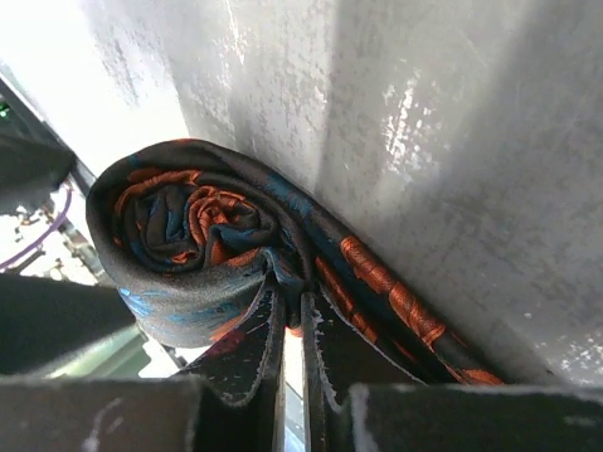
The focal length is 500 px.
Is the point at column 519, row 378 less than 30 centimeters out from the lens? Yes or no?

Yes

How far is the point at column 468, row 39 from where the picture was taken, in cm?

6.1 centimeters

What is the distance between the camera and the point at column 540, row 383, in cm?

9.8 centimeters

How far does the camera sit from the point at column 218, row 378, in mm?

74 millimeters

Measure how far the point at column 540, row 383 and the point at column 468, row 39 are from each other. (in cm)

7.2 centimeters

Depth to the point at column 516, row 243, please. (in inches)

3.1 inches

